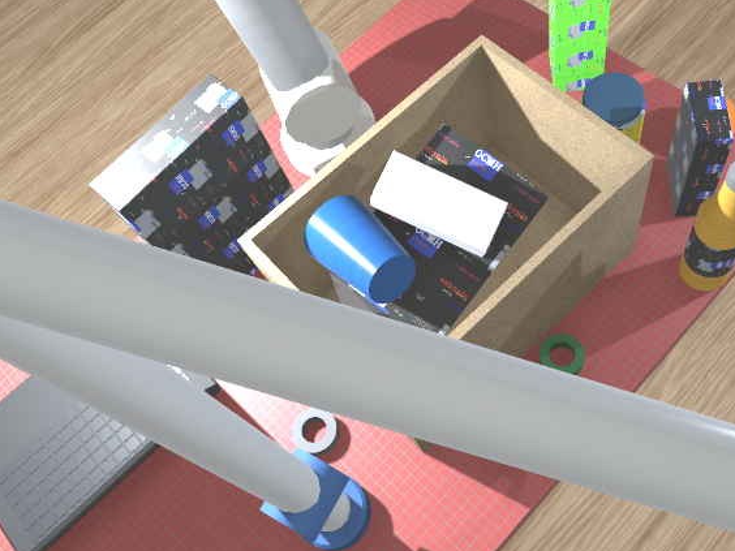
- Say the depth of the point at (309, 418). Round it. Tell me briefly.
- Approximately 0.98 m.
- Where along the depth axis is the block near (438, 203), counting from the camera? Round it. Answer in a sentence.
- I'd estimate 0.87 m.
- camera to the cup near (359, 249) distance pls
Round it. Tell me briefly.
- Looks like 0.84 m.
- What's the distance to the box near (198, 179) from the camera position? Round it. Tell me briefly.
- 0.91 m from the camera.
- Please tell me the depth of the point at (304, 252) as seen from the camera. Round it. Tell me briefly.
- 0.96 m from the camera.
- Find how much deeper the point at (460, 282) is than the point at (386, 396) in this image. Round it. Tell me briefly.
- Just about 0.55 m.
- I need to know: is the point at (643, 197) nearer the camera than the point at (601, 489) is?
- no
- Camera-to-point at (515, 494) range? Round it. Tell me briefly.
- Looks like 0.91 m.
